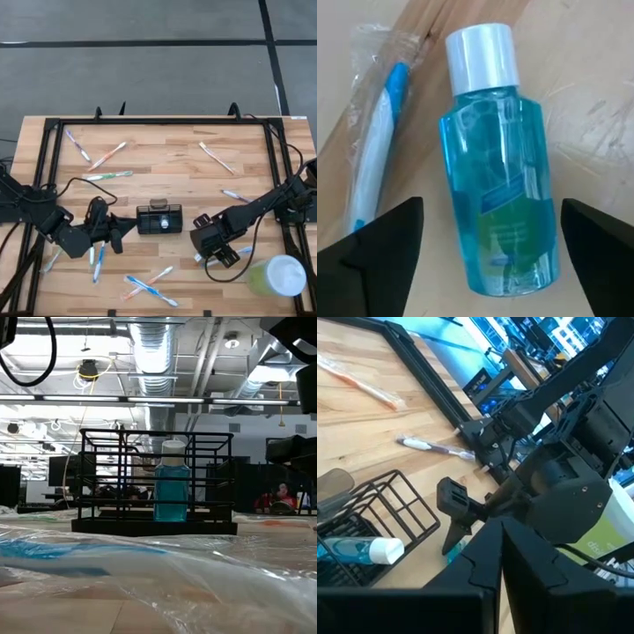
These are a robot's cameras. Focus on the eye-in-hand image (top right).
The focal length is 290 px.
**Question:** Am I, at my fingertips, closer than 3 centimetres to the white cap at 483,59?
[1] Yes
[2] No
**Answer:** 2

